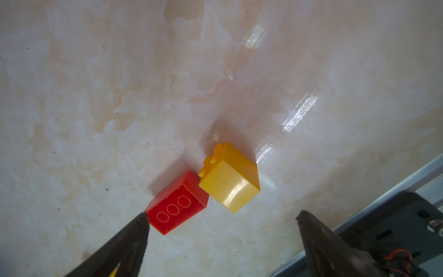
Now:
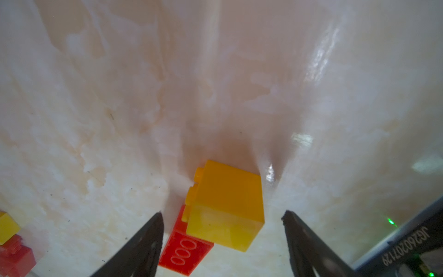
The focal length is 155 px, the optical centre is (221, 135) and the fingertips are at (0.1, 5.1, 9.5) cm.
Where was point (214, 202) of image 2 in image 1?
[233, 166]
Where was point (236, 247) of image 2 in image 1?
[230, 207]
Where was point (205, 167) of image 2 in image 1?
[226, 144]
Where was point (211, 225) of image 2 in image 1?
[222, 183]
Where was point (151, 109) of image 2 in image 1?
[207, 89]
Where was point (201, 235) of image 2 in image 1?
[208, 190]
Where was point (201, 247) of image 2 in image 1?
[193, 207]
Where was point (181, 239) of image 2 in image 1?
[180, 196]
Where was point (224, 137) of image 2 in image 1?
[246, 130]
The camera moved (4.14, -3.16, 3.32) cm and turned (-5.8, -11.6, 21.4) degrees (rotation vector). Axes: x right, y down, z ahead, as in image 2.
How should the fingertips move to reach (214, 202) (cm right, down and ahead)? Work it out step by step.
Same point in image 1: (233, 166)
Lens distortion: small
Without the rotation = (233, 166) rotated by (5.8, 11.6, -21.4) degrees = (272, 139)
Disparity in y = 139 - 202 = -63 px
Pixels from centre = 139 - 135 = 4 px
Depth = (focal length * move down - pixels from centre * move ahead) / disparity = (155 * (-3.16) - 4 * 3.32) / (-63) = (-489.8 - 13.28) / (-63) = -503.08 / (-63) = 8.0 cm
Right of the camera ≈ -0.4 cm
Down from the camera ≈ 3.2 cm
Offset = (right, down, depth) - fingertips = (-0.4, 3.2, 8.0) - (0.1, 5.1, 9.5) = (-0.5, -1.9, -1.5) cm
Between the fingers? no
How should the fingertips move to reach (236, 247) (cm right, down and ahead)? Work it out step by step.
Same point in image 1: (230, 207)
Lens distortion: small
Without the rotation = (230, 207) rotated by (5.8, 11.6, -21.4) degrees = (284, 178)
Disparity in y = 178 - 247 = -69 px
Pixels from centre = 178 - 135 = 43 px
Depth = (focal length * move down - pixels from centre * move ahead) / disparity = (155 * (-3.16) - 43 * 3.32) / (-69) = (-489.8 - 142.76) / (-69) = -632.56 / (-69) = 9.2 cm
Right of the camera ≈ 0.9 cm
Down from the camera ≈ 6.2 cm
Offset = (right, down, depth) - fingertips = (0.9, 6.2, 9.2) - (0.1, 5.1, 9.5) = (0.8, 1.1, -0.3) cm
Between the fingers? yes
